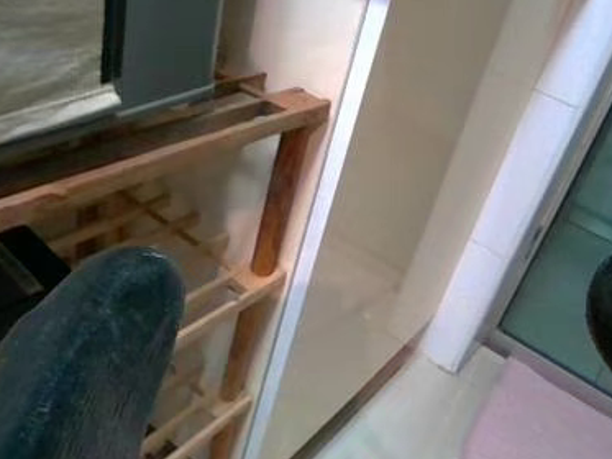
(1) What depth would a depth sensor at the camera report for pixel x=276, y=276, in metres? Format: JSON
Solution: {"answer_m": 0.654}
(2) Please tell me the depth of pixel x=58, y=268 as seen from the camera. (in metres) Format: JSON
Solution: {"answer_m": 0.476}
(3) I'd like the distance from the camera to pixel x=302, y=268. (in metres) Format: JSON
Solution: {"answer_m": 0.653}
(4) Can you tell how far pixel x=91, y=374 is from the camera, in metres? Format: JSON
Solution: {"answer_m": 0.070}
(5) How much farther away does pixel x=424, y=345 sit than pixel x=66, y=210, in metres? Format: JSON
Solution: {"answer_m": 0.846}
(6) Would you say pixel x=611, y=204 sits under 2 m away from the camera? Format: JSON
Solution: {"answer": true}
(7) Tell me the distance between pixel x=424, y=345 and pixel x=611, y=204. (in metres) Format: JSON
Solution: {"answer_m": 0.418}
